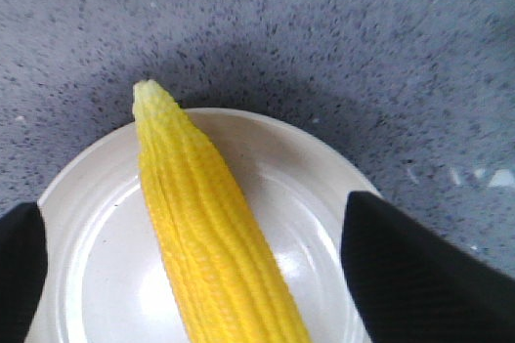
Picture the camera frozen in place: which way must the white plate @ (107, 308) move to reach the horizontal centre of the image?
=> Right.
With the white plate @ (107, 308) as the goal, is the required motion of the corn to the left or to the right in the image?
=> Left.
